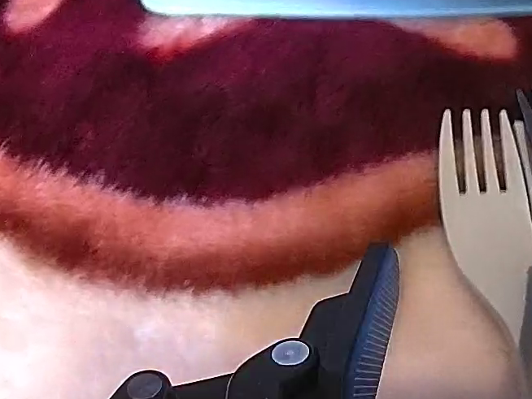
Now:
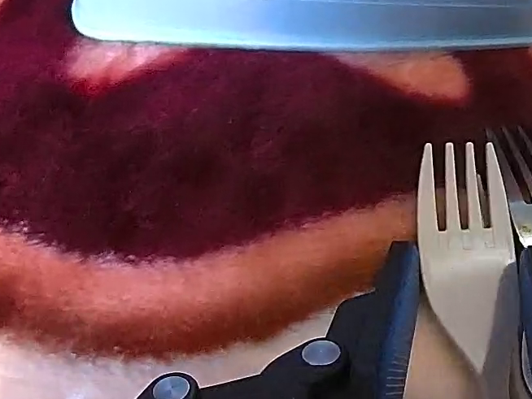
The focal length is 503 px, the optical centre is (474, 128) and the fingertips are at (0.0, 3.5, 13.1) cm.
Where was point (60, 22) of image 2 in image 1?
[129, 0]
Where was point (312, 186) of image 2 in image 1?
[373, 135]
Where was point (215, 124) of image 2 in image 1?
[281, 83]
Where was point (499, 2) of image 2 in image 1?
out of view
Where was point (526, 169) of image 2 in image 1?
out of view
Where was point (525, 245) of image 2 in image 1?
out of view
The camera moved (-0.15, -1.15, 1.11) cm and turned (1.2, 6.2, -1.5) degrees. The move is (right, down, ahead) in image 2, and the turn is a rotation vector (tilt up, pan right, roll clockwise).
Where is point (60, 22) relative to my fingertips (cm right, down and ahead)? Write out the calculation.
Match in image 1: (129, 0)
Lens distortion: too large to triangulate
Depth by eye ≈ 12.1 cm
Right of the camera ≈ -13.6 cm
Down from the camera ≈ -3.5 cm
Offset = (right, down, depth) − fingertips = (-13.6, -3.5, 12.1) − (0.0, 3.5, 13.1) = (-13.6, -7.0, -1.0) cm
Would closing now pinch that exact spot? no
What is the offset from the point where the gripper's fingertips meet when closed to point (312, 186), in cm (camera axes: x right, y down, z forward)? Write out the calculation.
Match in image 1: (373, 135)
Lens distortion: small
Corrected for the turn = (373, 135) rotated by (-1.2, -6.2, 1.5) degrees = (315, 142)
Shift in y = 142 − 186 = -44 px
Pixels from centre = 142 − 128 = 14 px
Depth = (focal length × move down − pixels from centre × move ahead) / shift = (503 × (-1.15) − 14 × 1.11) / (-44) = (-578.45 − 15.54) / (-44) = -593.99 / (-44) = 13.5 cm
Right of the camera ≈ -4.5 cm
Down from the camera ≈ 1.6 cm
Offset = (right, down, depth) − fingertips = (-4.5, 1.6, 13.5) − (0.0, 3.5, 13.1) = (-4.5, -1.9, 0.4) cm
Would closing now pinch that exact spot? maybe
